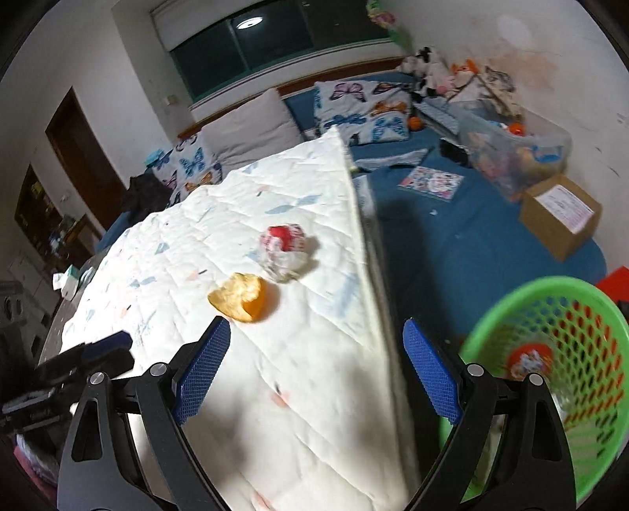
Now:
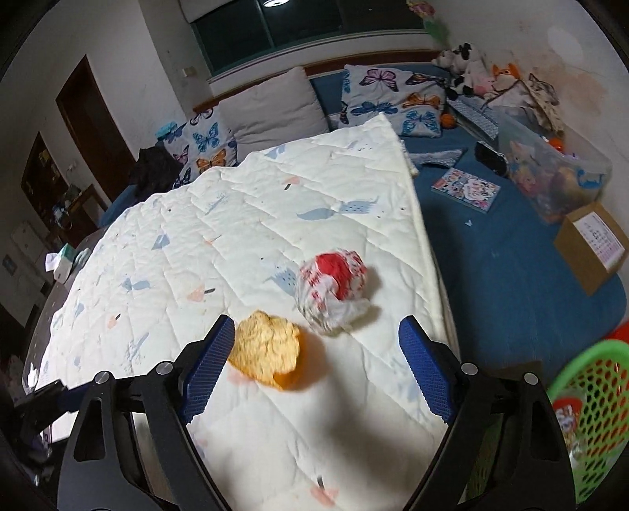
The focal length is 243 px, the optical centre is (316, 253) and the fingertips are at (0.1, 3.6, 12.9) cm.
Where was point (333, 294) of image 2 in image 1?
[280, 248]
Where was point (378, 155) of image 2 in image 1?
[327, 160]
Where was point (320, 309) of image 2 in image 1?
[272, 259]
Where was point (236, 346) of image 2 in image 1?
[220, 299]
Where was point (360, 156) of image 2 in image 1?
[314, 163]
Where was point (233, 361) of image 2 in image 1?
[218, 308]
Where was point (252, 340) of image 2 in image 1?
[232, 294]
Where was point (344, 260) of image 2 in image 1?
[287, 228]
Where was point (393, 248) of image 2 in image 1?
[331, 223]
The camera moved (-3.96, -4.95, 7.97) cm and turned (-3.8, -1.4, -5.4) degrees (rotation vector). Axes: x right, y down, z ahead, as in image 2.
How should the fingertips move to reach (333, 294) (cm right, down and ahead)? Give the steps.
Same point in image 1: (280, 248)
Lens distortion: small
With the camera's turn undone = (280, 248) rotated by (3.8, 1.4, 5.4) degrees = (287, 229)
Shift in y = 229 − 294 = -65 px
Pixels from centre = 229 − 253 = -24 px
Depth = (focal length × move down − pixels from centre × move ahead) ÷ shift = (243 × (-4.95) − (-24) × 7.97) ÷ (-65) = (-1202.85 − (-191.28)) ÷ (-65) = -1011.57 ÷ (-65) = 15.6 cm
Right of the camera = (x − centre x) × depth ÷ focal length = (333 − 316) × 15.6 ÷ 243 = 1.1 cm
Down from the camera = (y − centre y) × depth ÷ focal length = (294 − 253) × 15.6 ÷ 243 = 2.6 cm
From the fingertips = (right, down, depth) − fingertips = (1.1, 2.6, 15.6) − (0.1, 3.6, 12.9) = (1.0, -1.0, 2.7) cm
Between the fingers? no
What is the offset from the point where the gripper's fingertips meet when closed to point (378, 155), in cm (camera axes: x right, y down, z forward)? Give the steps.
Same point in image 1: (327, 160)
Lens distortion: too large to triangulate
Estimated depth ≈ 30.3 cm
Right of the camera ≈ 8.4 cm
Down from the camera ≈ -13.4 cm
From the fingertips = (right, down, depth) − fingertips = (8.4, -13.4, 30.3) − (0.1, 3.6, 12.9) = (8.3, -17.0, 17.4) cm
Between the fingers? no
